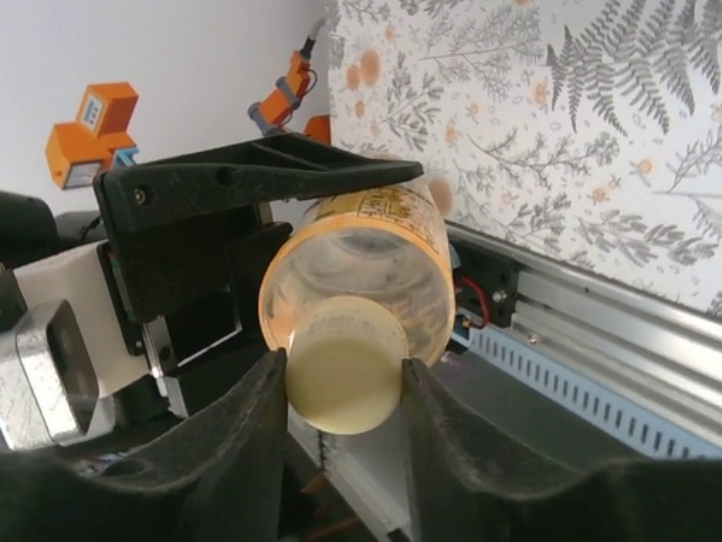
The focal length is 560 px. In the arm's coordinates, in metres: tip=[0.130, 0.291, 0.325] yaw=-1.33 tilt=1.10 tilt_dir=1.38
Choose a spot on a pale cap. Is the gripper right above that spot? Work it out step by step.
Pale cap: at (346, 376)
Going straight down, the gripper lands: right of the picture
Gap right in the picture ≈ 0.012 m (as if seen from straight overhead; perspective puts the point's pixel left of the landing spot)
Gap up in the picture ≈ 0.005 m
Picture right, in the arm's axes = (cos(yaw), sin(yaw)) = (cos(-1.33), sin(-1.33)) = (0.238, -0.971)
Picture up, in the arm's axes = (-sin(yaw), cos(yaw)) = (0.971, 0.238)
Move = gap right × picture right + gap up × picture up = 0.012 × (0.238, -0.971) + 0.005 × (0.971, 0.238) = (0.008, -0.010) m
Target = tip + move = (0.130, 0.291) + (0.008, -0.010) = (0.138, 0.281) m
Length of the move = √(0.008² + (-0.010)²) = 0.013 m
Lined up (within 0.02 m)? 0.013 < 0.02, so yes
